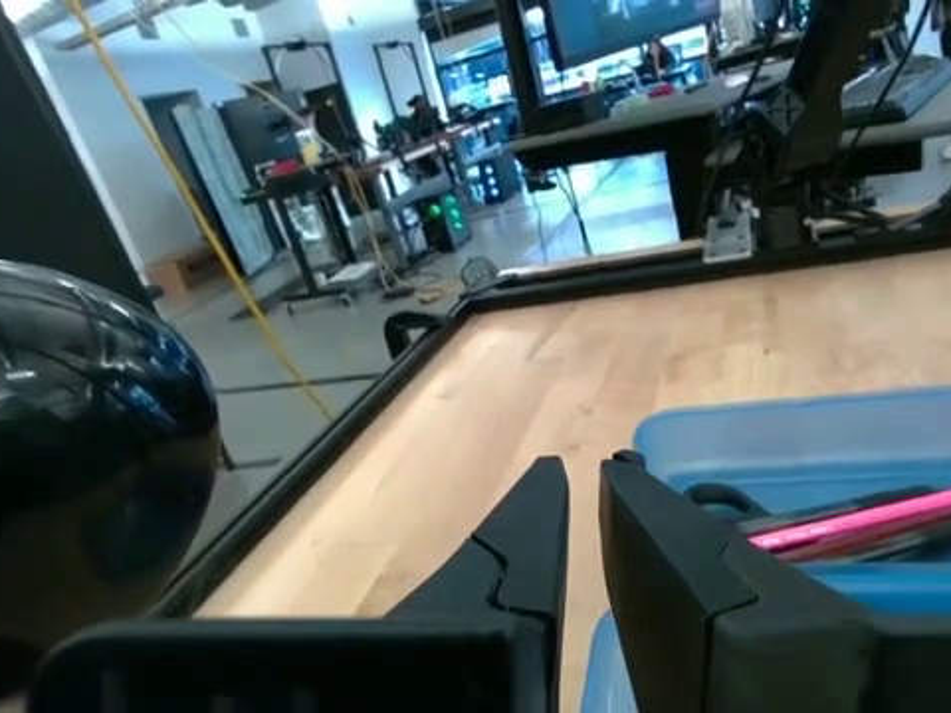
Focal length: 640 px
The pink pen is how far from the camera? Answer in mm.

298

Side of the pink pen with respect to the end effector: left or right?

right

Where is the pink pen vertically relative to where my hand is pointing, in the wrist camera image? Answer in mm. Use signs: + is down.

120

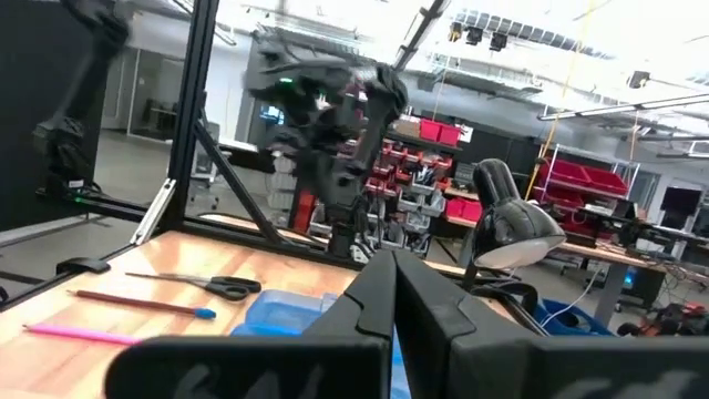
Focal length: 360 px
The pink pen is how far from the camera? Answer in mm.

367

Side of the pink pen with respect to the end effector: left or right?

left

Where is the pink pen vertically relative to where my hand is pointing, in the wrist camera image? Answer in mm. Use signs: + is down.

198

